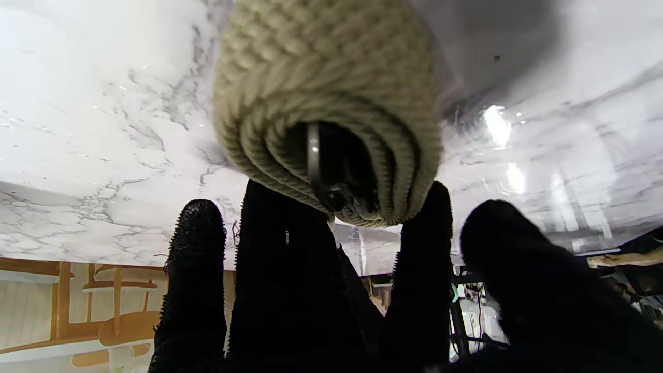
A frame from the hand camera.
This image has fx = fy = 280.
Query: Find the distance between the point at (110,317) and the camera. Tell me briefly.
Result: Somewhere near 545 mm.
Query: From this vantage point, how far off is the point at (131,57)? Answer in a sentence.
Result: I'd say 81 mm.
Query: What's the camera depth reading for the point at (516,192)? Answer in a sentence.
Result: The point at (516,192) sits about 219 mm away.
